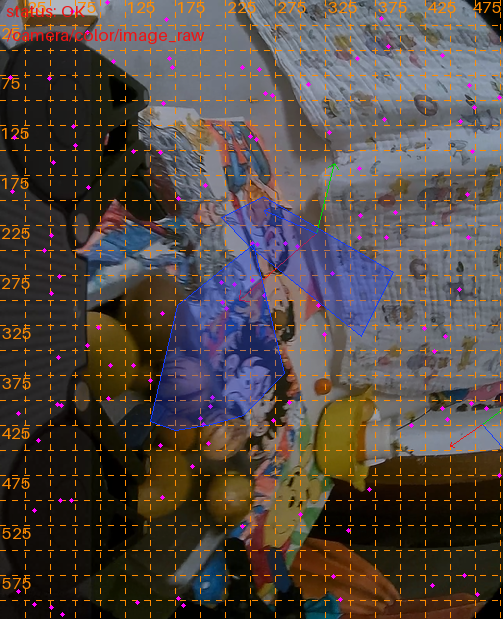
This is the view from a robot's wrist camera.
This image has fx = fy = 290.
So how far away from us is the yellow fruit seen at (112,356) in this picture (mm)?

I'd say 165 mm.

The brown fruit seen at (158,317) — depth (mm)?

Approximately 208 mm.

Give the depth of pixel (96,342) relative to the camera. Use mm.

Approximately 159 mm.

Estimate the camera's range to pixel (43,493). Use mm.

I'd estimate 38 mm.

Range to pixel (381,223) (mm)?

Somewhere near 390 mm.

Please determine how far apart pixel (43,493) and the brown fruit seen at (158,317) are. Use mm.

Best guess: 174 mm.

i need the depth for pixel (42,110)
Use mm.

Close to 36 mm.

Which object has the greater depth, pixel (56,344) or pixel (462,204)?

Pixel (462,204) sits farther back.

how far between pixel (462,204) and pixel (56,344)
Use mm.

My estimate is 490 mm.

